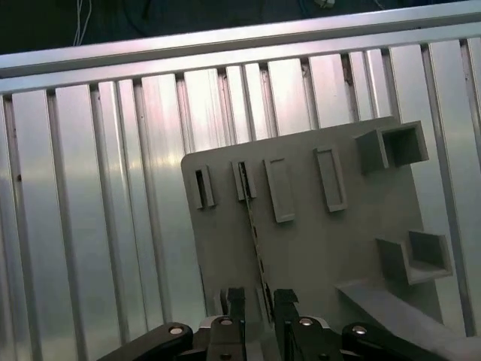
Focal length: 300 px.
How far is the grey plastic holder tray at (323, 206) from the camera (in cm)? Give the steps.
True size: about 20.5 cm
Opposite edges: (198, 257), (420, 217)
Apparent size = sqrt((420 - 198)^2 + (257 - 217)^2) = 226 px
Depth = focal length * true size / apparent size = 300 * 20.5 / 226 = 27.2 cm
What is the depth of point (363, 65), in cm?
28.3
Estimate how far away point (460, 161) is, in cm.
28.2
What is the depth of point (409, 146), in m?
0.25
